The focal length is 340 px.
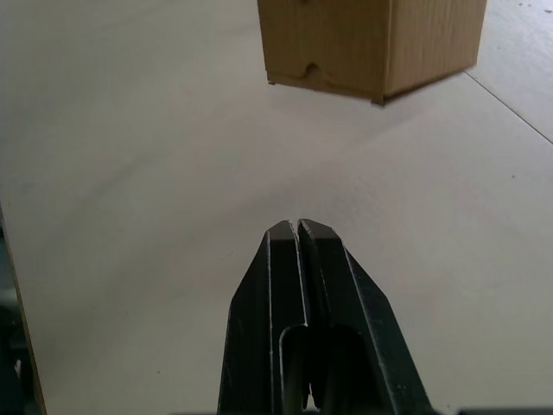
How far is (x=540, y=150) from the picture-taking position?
230 millimetres

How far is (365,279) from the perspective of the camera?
0.228 feet

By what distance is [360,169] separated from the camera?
215mm

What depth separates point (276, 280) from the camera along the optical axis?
0.068 metres

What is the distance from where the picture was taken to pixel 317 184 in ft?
0.689

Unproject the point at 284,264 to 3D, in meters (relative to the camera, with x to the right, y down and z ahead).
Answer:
(0.001, 0.012, 0.072)

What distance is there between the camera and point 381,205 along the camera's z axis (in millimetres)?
202

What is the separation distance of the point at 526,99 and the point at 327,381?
30.1cm

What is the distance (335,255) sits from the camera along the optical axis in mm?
74

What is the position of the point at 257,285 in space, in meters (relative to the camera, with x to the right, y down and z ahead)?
(-0.004, 0.016, 0.068)

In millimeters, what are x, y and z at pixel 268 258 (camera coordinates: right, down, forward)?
(-2, 11, 74)

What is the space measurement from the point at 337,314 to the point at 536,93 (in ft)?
1.010

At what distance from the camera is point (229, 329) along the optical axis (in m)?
0.063

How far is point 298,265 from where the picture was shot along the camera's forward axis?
7.2 cm
